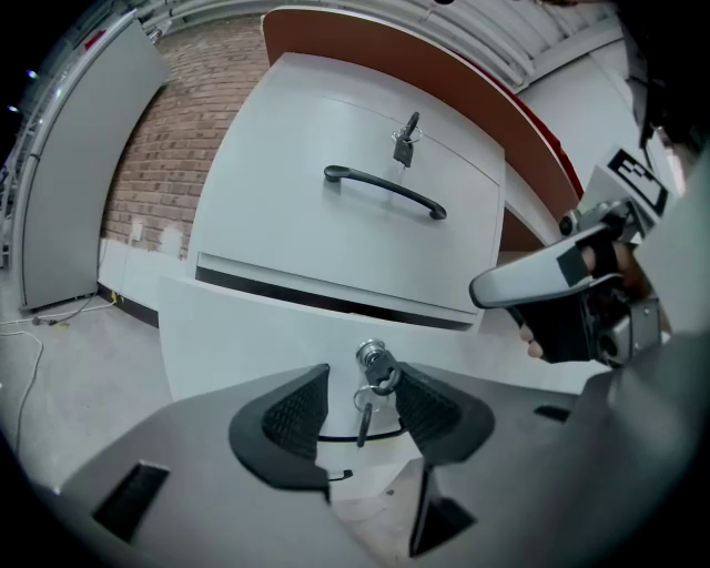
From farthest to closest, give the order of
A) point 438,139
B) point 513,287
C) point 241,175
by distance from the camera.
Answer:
point 438,139 → point 241,175 → point 513,287

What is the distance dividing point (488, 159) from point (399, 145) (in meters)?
0.16

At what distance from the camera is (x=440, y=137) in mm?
140

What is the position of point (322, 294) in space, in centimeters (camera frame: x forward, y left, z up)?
(13.4, 2.9, -1.0)

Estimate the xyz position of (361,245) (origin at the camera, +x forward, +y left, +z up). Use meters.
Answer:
(0.136, -0.003, 0.030)

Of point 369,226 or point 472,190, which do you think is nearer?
point 369,226

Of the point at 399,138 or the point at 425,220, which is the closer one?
the point at 399,138

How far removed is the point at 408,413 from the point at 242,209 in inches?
7.03

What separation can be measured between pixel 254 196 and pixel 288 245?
0.161ft

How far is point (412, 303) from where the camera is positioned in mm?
155

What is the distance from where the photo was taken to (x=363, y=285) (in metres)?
0.14

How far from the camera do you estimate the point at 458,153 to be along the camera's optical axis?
0.483 ft

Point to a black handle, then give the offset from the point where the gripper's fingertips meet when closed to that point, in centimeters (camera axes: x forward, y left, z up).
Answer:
[398,190], offset (1.2, -2.4, 12.6)

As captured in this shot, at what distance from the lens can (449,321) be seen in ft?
0.57

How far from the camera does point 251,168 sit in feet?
0.35

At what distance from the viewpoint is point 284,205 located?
118mm

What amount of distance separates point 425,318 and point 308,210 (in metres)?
0.15

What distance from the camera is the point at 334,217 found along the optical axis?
12.8cm
